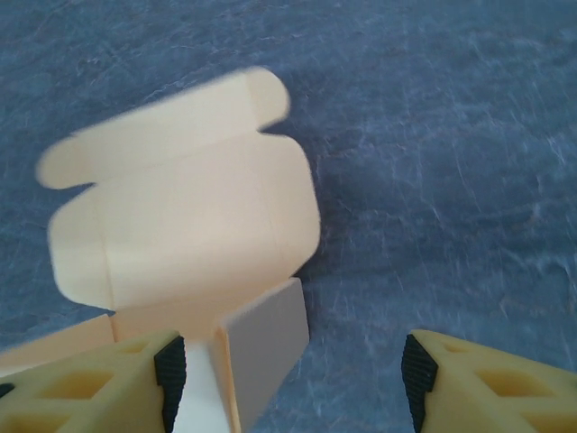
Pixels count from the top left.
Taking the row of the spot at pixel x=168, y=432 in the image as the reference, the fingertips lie above it.
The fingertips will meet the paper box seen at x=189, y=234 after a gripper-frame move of 2.9 inches to the left, 2.1 inches down and 6.1 inches forward.
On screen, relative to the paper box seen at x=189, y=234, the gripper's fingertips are lower.
